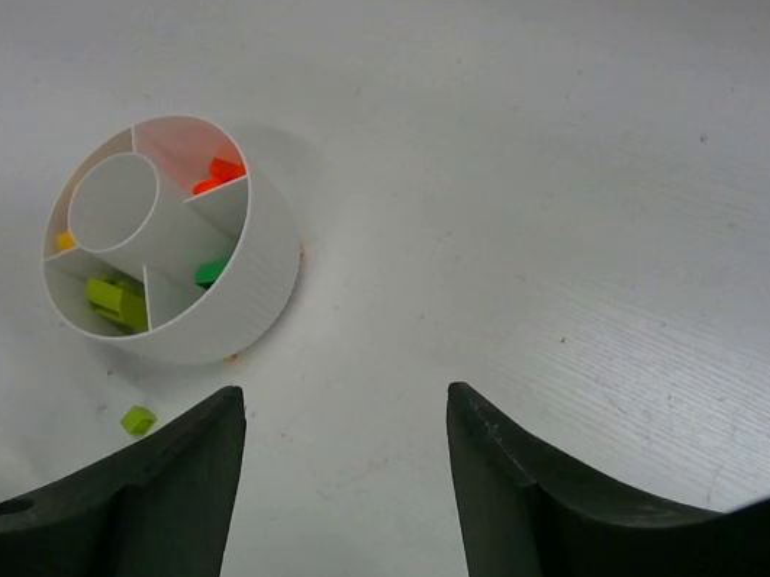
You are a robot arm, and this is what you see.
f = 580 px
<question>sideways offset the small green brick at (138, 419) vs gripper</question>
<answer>left by 6.0 inches</answer>
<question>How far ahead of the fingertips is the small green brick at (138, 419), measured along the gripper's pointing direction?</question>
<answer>4.8 inches</answer>
